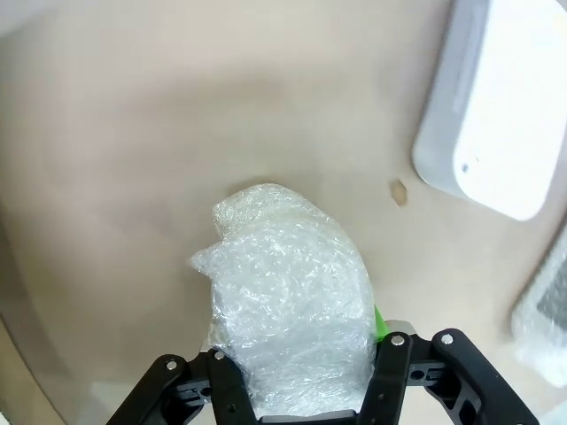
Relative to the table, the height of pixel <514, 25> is 4.7 centimeters.
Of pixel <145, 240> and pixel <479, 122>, pixel <145, 240> is lower.
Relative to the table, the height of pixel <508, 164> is 4.7 centimeters.
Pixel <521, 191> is 4.7 centimeters above the table.
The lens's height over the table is 17.2 centimeters.
